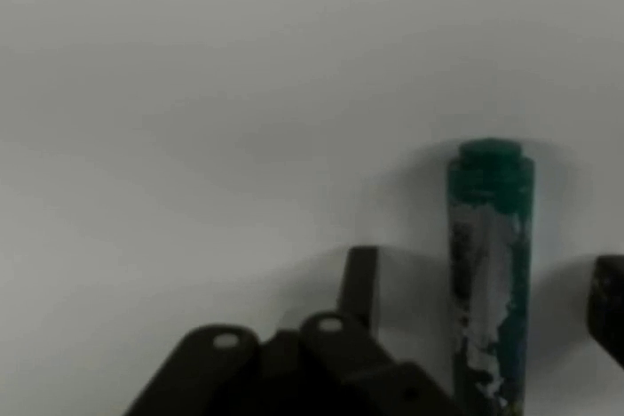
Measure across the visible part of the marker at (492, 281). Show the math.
Actual span ~ 1.8 cm
Opposite edges: (451, 281), (529, 281)
Apparent span = 529 - 451 = 78 px
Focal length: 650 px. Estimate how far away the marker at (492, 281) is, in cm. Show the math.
Depth = focal length * actual span / apparent span = 650 * 1.8 / 78 = 15.0 cm
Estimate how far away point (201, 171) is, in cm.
15.9
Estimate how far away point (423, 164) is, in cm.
15.7
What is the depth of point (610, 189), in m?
0.158
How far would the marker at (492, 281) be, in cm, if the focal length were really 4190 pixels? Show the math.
Depth = focal length * actual span / apparent span = 4190 * 1.8 / 78 = 96.7 cm
